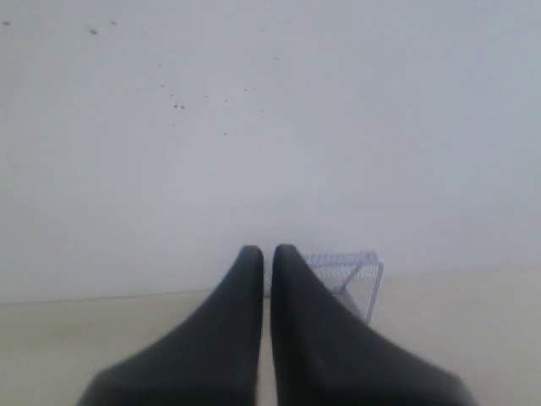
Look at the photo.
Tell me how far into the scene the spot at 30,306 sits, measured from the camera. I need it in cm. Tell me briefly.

It's about 65.1 cm away.

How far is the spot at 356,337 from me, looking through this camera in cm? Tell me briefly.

Estimated at 6.9 cm.

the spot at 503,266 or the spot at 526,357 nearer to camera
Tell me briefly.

The spot at 526,357.

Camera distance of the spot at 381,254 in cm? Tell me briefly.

Its depth is about 80.3 cm.

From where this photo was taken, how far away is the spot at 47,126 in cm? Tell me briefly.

Roughly 55.2 cm.

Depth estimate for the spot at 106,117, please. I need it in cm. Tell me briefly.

Depth: 56.7 cm.

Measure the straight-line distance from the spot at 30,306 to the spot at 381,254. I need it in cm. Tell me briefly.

Just about 60.8 cm.

